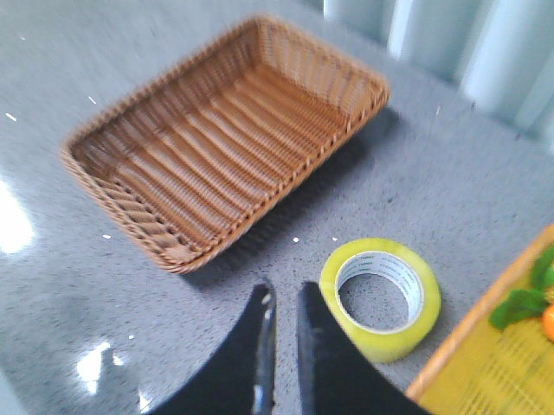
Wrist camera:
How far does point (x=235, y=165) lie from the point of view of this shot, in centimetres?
52.4cm
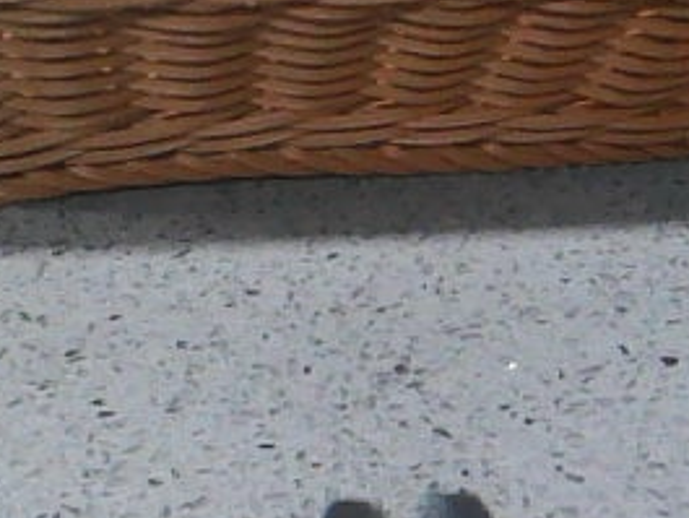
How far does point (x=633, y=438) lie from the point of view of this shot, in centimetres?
19.6cm
